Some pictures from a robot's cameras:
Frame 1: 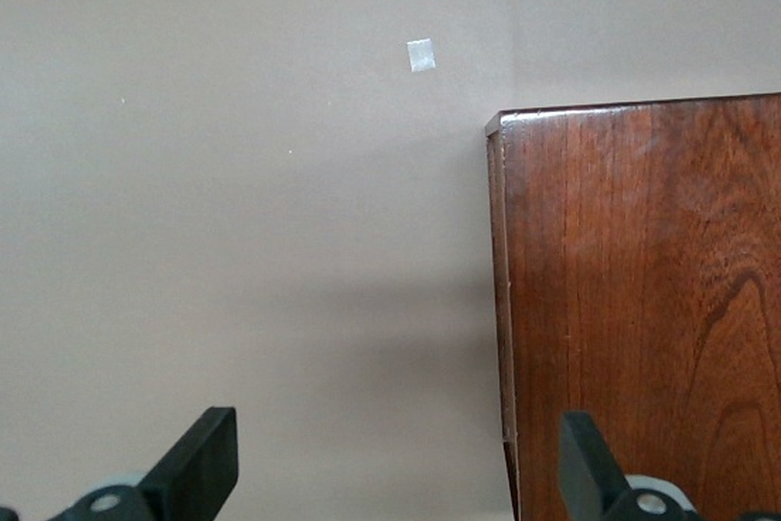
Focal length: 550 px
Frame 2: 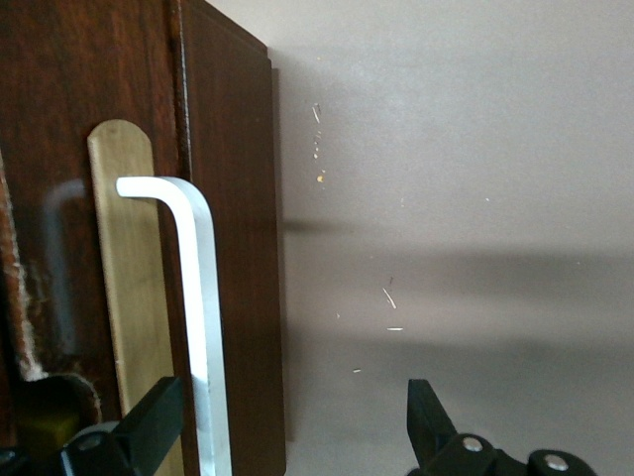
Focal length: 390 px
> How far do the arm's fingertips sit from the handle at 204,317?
0.052 m
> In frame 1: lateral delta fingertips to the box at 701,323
0.184 m right
